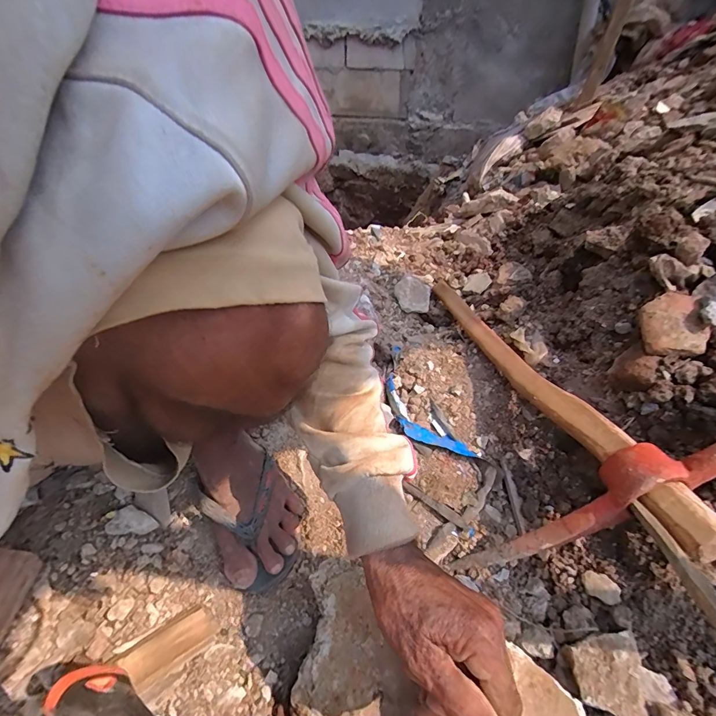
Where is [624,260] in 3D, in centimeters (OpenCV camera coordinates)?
(42.4, -15.4, 62.1)

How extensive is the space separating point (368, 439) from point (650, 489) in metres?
0.292

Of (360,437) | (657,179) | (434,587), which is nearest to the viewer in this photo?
(434,587)

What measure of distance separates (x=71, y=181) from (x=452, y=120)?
2.259 m

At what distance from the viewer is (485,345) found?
670 mm

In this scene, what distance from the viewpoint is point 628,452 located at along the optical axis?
1.377 ft

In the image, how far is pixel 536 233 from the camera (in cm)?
87.0

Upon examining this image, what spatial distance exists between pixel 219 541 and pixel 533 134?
161.5cm

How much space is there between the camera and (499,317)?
2.478 ft

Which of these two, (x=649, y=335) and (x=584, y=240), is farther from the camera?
(x=584, y=240)

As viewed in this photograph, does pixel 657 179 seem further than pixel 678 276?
Yes

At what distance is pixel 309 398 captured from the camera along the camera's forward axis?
1.142 ft

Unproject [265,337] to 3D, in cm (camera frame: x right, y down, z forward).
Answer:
(-3.7, -0.8, 15.4)

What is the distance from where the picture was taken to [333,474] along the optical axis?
325 millimetres

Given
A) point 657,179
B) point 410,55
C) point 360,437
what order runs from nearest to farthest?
point 360,437 → point 657,179 → point 410,55

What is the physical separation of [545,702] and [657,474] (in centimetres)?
23.8

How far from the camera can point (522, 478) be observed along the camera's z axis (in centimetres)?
55.5

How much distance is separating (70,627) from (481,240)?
0.979 m

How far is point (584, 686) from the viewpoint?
14.74 inches

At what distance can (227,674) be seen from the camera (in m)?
0.392

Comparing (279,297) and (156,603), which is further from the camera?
(156,603)

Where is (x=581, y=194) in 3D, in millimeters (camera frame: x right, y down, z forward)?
(457, -333, 799)

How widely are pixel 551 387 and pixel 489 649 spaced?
1.232 ft
